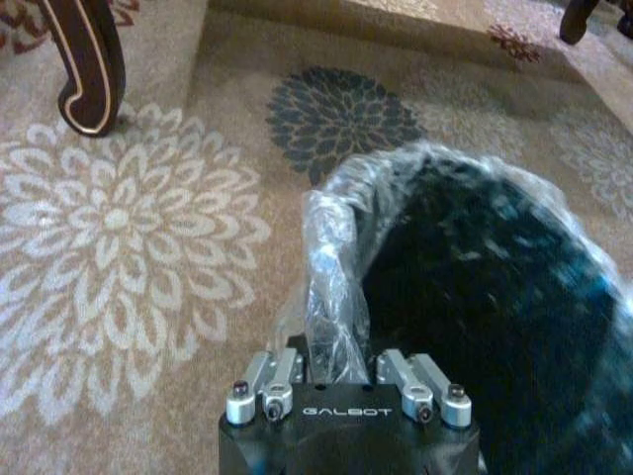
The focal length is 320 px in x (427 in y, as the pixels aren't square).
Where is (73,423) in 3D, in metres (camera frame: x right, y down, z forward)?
(-0.267, 0.149, 0.343)

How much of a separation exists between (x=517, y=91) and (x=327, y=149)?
2.306 feet

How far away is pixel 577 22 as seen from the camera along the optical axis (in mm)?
1311

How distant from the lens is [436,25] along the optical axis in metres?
1.10

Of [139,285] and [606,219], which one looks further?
[606,219]

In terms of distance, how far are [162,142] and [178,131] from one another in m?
0.04

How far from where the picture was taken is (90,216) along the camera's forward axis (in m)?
0.47

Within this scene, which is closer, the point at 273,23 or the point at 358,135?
the point at 358,135

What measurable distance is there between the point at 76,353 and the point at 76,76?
0.32m

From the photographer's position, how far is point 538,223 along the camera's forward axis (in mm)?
221

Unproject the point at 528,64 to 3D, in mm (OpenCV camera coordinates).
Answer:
(721, -452, 1102)

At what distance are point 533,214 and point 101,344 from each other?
1.511ft

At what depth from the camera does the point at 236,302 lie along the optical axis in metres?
0.45

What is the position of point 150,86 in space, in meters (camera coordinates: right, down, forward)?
(-0.341, -0.229, 0.639)

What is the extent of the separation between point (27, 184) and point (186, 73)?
1.073 ft

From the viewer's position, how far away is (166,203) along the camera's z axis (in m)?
0.51

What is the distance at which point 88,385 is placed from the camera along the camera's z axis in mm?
363

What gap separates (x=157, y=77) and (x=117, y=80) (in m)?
0.15

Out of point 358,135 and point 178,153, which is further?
point 358,135

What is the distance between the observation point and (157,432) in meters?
0.35

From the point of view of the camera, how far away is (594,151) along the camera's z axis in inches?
35.00

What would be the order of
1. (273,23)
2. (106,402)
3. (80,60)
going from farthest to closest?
1. (273,23)
2. (80,60)
3. (106,402)

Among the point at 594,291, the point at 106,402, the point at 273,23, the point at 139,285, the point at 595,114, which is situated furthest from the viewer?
the point at 595,114
